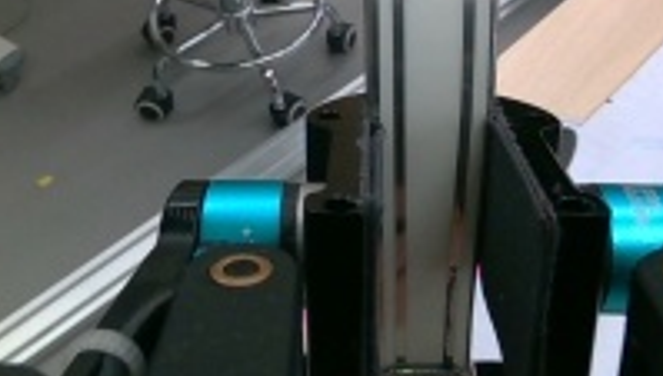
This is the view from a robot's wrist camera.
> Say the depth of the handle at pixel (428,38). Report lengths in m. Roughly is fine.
0.09
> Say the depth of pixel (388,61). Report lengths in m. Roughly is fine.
0.09
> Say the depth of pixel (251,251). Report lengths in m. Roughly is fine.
0.08
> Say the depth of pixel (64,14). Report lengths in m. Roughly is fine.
1.52
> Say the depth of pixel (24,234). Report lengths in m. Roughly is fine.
1.19
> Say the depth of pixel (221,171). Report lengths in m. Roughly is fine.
1.25
